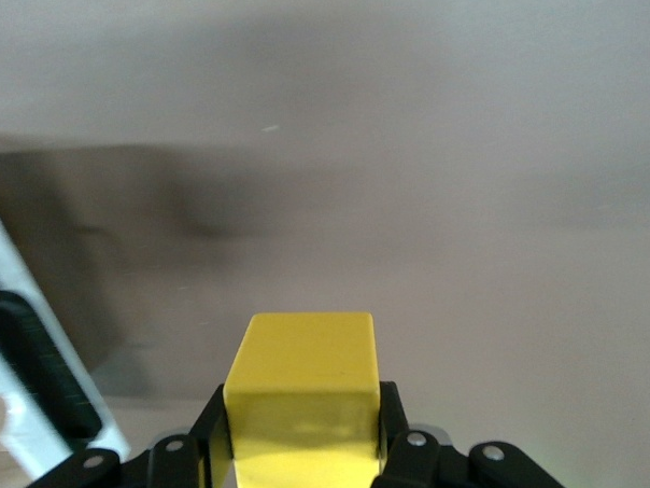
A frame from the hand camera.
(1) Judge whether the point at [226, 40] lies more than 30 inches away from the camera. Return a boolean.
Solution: False
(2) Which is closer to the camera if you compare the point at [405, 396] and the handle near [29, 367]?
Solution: The handle near [29, 367]
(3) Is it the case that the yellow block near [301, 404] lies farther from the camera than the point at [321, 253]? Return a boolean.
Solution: False
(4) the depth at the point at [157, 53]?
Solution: 34.6 centimeters
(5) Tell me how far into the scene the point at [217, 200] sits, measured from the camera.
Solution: 40.8 centimeters
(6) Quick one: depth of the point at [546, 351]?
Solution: 43.7 centimeters
